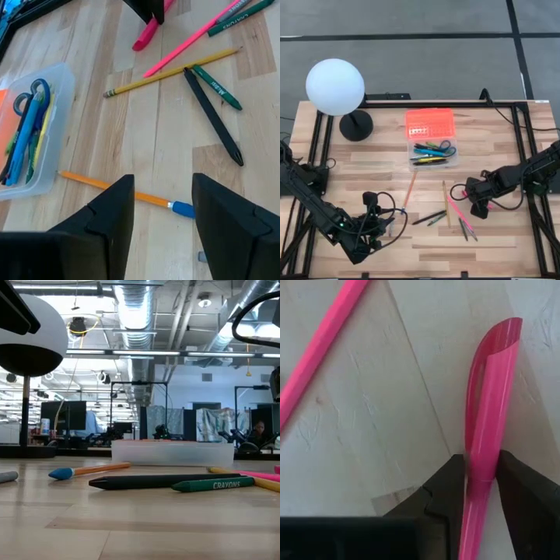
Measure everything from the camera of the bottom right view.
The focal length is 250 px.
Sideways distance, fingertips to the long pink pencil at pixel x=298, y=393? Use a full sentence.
Relative to the jaws, the side-to-side position of the long pink pencil at pixel x=298, y=393 is 75 millimeters to the left.
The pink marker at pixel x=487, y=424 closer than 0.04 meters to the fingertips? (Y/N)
Y
